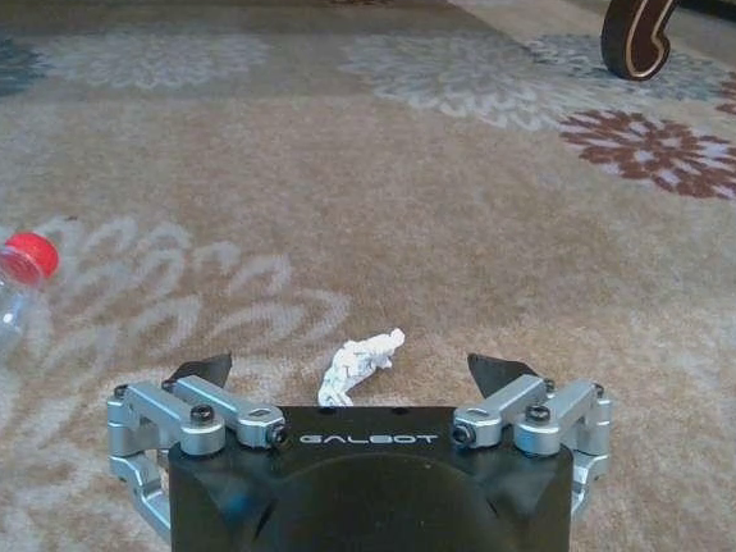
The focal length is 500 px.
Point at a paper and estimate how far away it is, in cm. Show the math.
Pixel: (360, 359)
Endpoints: (340, 348), (368, 376)
Size in the image = √((368 - 340)² + (376 - 348)²) = 40 px
Actual size ≈ 2.2 cm
Depth = focal length · actual size / size in the image = 500 · 2.2 / 40 = 27.5 cm
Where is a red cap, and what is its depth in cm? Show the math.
Pixel: (32, 245)
Endpoints: (10, 237), (49, 276)
Size in the image = √((49 - 10)² + (276 - 237)²) = 55 px
Actual size ≈ 3.3 cm
Depth = focal length · actual size / size in the image = 500 · 3.3 / 55 = 30.0 cm
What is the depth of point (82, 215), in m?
0.41
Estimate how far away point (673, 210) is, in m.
0.46
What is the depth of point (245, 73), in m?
0.69
